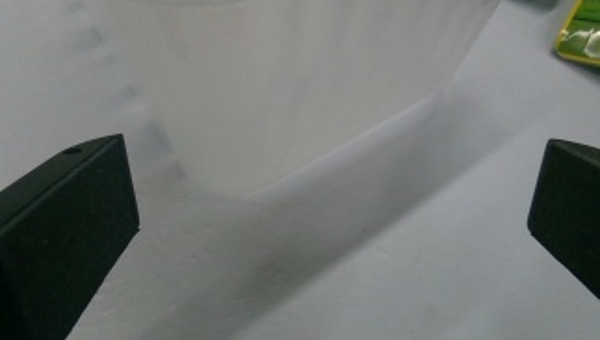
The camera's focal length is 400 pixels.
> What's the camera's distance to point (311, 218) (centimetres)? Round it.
That's 15 centimetres.
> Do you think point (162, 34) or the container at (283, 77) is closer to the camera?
That would be point (162, 34).
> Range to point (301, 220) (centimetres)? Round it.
Its depth is about 15 centimetres.
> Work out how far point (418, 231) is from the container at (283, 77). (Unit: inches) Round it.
approx 3 inches
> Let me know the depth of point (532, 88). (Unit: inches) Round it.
Its depth is about 8 inches.
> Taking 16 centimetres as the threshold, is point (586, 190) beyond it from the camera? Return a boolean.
false
